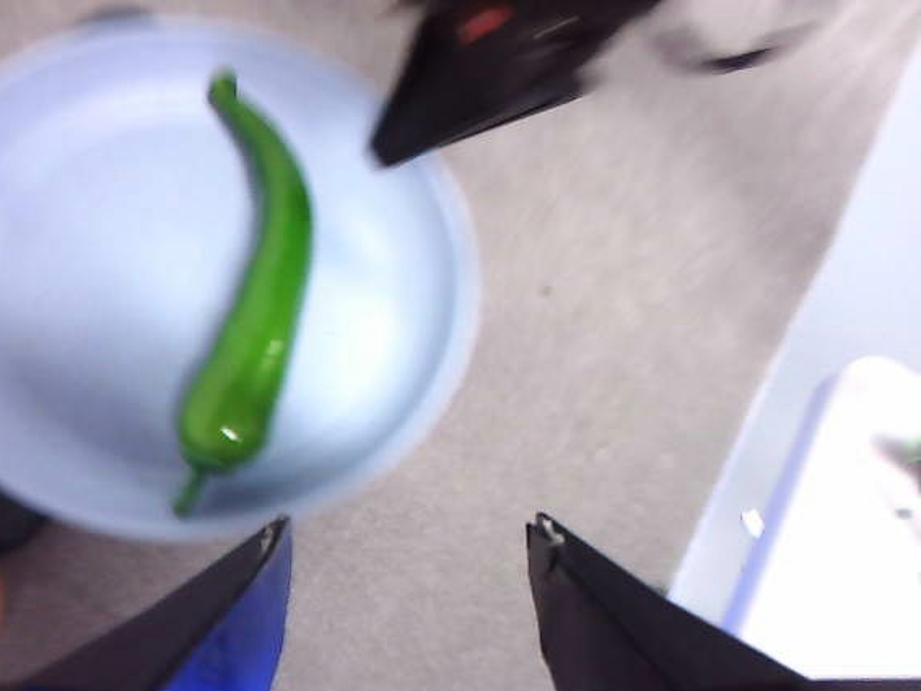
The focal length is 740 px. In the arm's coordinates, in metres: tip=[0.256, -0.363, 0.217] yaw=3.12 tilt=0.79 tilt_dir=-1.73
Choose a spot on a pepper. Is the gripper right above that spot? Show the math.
Pepper: at (257, 308)
Spot straight below the gripper: (350, 646)
Error right in the picture ~ -0.041 m
Error up in the picture ~ 0.104 m
Picture right, in the arm's axes = (cos(yaw), sin(yaw)) = (cos(3.12), sin(3.12)) = (-1.000, 0.022)
Picture up, in the arm's axes = (-sin(yaw), cos(yaw)) = (-0.022, -1.000)
Move = error right * picture right + error up * picture up = -0.041 * (-1.000, 0.022) + 0.104 * (-0.022, -1.000) = (0.039, -0.105) m
New position = tip + move = (0.256, -0.363) + (0.039, -0.105) = (0.295, -0.468) m
Distance to move = sqrt(0.039**2 + (-0.105)**2) = 0.112 m
Lined up (within 0.02 m)? 0.112 >= 0.02, so no
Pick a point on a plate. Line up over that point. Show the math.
Plate: at (28, 356)
Spot straight below the gripper: (350, 646)
Error right in the picture ~ -0.121 m
Error up in the picture ~ 0.090 m
Picture right, in the arm's axes = (cos(yaw), sin(yaw)) = (cos(3.12), sin(3.12)) = (-1.000, 0.022)
Picture up, in the arm's axes = (-sin(yaw), cos(yaw)) = (-0.022, -1.000)
Move = error right * picture right + error up * picture up = -0.121 * (-1.000, 0.022) + 0.090 * (-0.022, -1.000) = (0.119, -0.093) m
New position = tip + move = (0.256, -0.363) + (0.119, -0.093) = (0.375, -0.456) m
Distance to move = sqrt(0.119**2 + (-0.093)**2) = 0.151 m
Lined up already (within 0.02 m)? 0.151 >= 0.02, so no
